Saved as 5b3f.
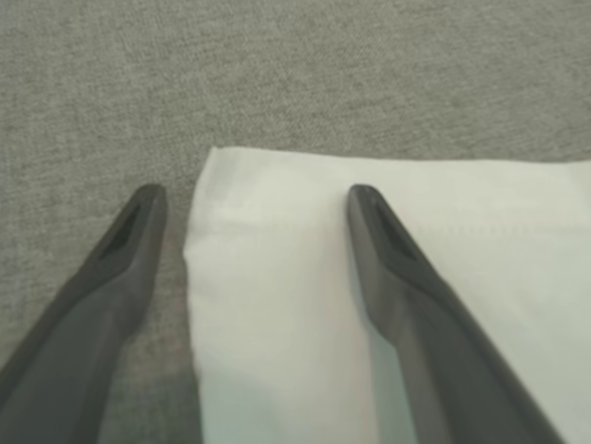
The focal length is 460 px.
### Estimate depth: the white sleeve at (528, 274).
107 mm.

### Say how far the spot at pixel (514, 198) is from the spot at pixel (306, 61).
61 mm.

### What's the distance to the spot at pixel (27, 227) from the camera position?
90 mm.

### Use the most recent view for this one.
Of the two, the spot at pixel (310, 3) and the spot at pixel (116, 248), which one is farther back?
The spot at pixel (310, 3).

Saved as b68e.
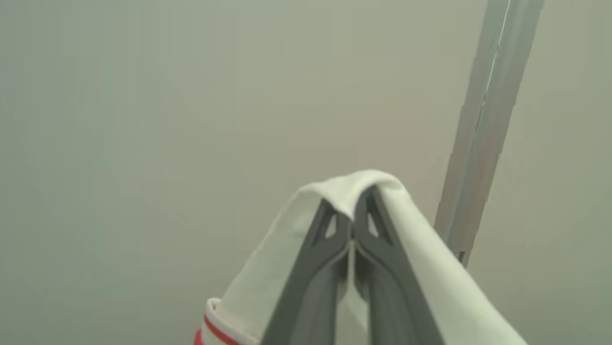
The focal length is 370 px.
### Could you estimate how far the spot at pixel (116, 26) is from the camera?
393 mm.

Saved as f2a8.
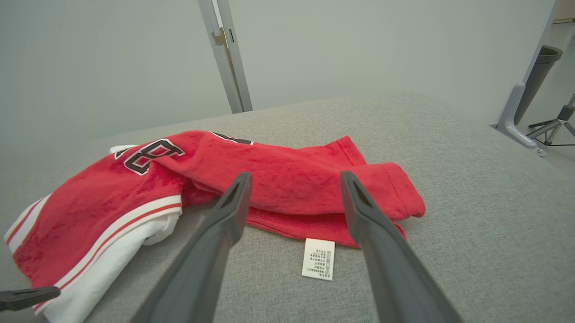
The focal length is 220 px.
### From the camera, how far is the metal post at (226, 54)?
675 mm.

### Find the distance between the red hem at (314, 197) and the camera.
200 mm.

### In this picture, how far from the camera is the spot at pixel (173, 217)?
205 mm.

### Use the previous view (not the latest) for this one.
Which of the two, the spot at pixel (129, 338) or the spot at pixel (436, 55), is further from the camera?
The spot at pixel (129, 338).

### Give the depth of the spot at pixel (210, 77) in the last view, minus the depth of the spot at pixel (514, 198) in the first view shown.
592 mm.

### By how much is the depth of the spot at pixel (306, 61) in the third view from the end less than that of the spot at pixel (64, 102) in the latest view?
577 mm.

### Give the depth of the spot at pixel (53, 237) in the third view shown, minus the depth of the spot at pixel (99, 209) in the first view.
114 mm.

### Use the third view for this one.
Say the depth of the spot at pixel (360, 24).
658 mm.

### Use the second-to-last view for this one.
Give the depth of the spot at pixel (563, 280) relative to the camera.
577 mm.

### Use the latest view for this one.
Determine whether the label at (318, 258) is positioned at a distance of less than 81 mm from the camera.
No.

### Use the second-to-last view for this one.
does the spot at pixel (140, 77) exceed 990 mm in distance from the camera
No.

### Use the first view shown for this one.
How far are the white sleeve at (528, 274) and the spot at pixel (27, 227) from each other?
108 mm.

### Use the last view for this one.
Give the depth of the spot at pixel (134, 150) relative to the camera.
236 mm.

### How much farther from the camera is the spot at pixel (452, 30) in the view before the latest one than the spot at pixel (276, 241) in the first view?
332 mm.

